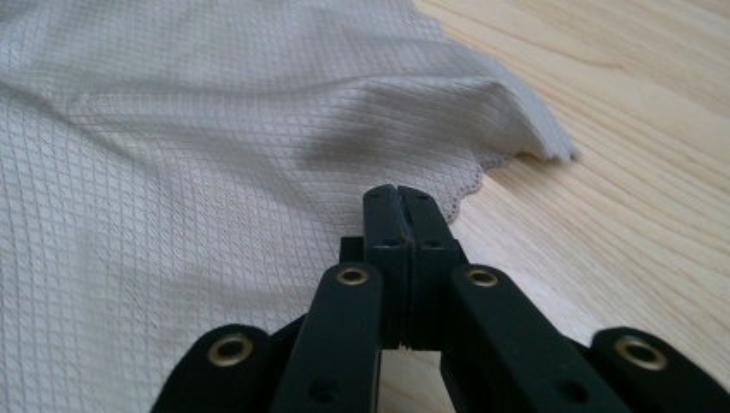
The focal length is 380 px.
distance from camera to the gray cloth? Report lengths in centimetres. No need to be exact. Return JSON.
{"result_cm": 12}
